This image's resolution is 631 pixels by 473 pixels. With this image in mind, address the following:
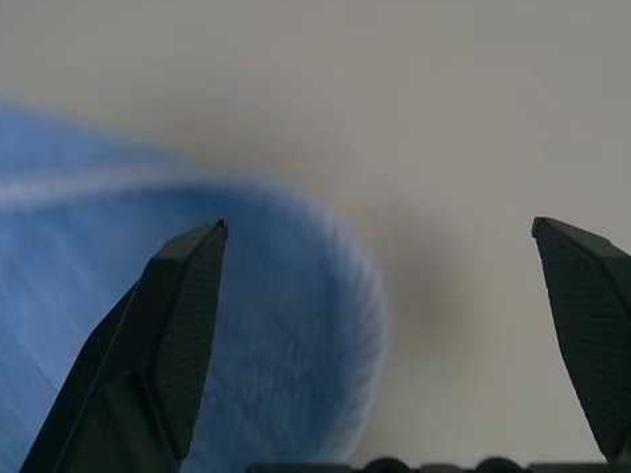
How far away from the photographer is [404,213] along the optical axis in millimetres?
214

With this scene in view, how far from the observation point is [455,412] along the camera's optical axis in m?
0.188

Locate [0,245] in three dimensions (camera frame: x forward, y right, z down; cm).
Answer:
(19.8, -11.6, 0.3)

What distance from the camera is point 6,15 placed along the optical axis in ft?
0.786

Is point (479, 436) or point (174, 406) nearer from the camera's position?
point (174, 406)

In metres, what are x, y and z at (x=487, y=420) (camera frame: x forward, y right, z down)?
(0.189, 0.062, 0.066)

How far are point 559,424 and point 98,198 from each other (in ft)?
0.622

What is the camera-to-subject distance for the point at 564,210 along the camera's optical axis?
212 mm

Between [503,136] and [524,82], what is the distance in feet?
0.106

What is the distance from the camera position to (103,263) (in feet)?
0.643

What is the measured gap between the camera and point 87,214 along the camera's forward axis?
0.662 feet

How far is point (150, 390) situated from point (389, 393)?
125 millimetres

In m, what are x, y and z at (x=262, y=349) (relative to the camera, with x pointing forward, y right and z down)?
(0.186, -0.018, 0.039)

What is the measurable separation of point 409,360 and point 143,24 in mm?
189

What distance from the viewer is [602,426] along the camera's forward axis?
0.308 feet

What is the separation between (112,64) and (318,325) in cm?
14.8

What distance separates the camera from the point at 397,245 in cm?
21.0

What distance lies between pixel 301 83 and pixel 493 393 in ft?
0.490

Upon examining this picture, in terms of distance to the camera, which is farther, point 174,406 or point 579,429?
point 579,429

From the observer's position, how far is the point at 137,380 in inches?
3.18

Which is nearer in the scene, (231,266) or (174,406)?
(174,406)
